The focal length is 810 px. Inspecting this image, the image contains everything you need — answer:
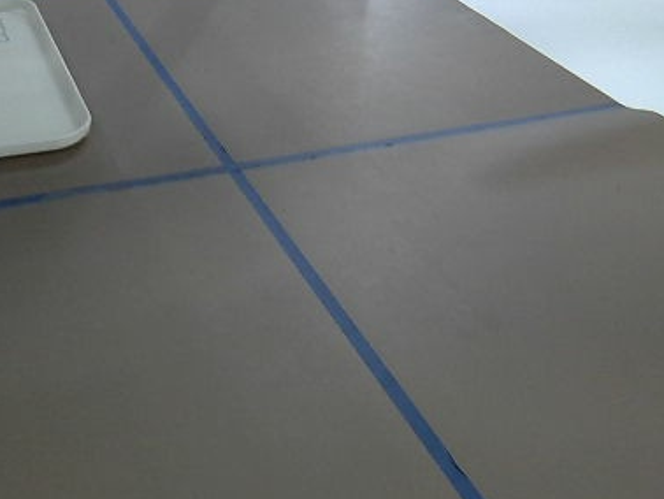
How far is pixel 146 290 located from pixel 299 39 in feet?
1.676

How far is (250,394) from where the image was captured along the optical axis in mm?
460

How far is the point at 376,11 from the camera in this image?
3.503ft

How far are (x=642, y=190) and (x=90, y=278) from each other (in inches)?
18.42

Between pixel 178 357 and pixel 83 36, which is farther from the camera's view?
pixel 83 36

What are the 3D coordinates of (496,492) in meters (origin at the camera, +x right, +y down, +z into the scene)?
(0.084, 0.125, 0.418)

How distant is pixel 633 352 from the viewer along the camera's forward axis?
524mm

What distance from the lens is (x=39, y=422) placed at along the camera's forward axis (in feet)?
1.401

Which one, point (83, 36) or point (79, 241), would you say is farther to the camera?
point (83, 36)

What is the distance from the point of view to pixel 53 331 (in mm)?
490

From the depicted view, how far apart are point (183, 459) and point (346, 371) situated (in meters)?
0.115

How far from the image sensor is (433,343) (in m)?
0.513

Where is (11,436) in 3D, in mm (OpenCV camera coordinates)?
(-167, 98, 417)

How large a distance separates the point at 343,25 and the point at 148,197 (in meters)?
0.476

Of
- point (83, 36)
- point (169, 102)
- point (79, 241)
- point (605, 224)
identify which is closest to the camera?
point (79, 241)

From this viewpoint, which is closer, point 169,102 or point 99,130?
point 99,130

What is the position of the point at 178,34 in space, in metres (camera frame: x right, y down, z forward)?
(-0.178, -0.249, 0.937)

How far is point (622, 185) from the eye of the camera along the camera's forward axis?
718 millimetres

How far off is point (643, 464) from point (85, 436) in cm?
30.0

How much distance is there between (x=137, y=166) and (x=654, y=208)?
16.92 inches

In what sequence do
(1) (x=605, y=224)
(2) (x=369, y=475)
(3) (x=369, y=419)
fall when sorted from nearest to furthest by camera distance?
1. (2) (x=369, y=475)
2. (3) (x=369, y=419)
3. (1) (x=605, y=224)

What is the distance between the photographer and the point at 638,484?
43.3 cm

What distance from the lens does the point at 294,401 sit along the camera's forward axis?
0.459 metres
